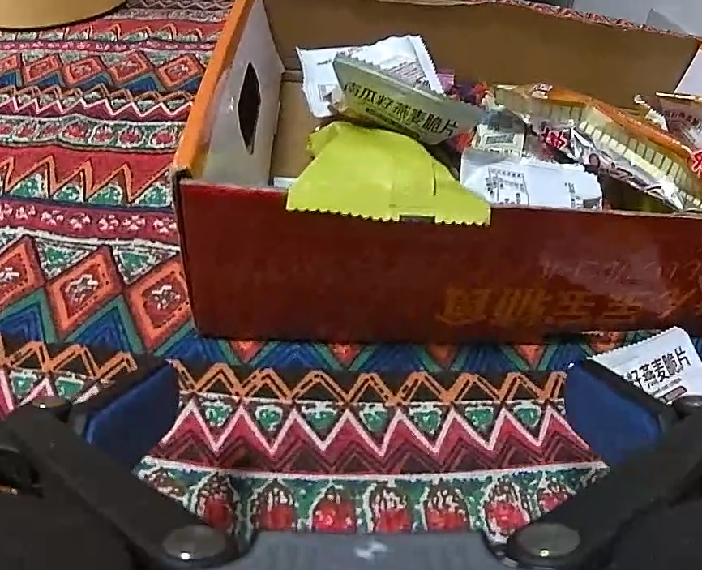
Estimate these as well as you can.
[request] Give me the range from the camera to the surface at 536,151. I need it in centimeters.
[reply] 28.1 cm
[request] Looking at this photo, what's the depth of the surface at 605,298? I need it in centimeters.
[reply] 21.3 cm
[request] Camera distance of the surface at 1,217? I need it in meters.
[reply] 0.255 m
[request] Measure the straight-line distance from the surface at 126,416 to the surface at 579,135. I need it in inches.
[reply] 9.6 in
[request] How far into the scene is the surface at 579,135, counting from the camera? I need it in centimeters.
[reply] 27.4 cm
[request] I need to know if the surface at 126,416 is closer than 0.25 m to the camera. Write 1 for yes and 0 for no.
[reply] 1
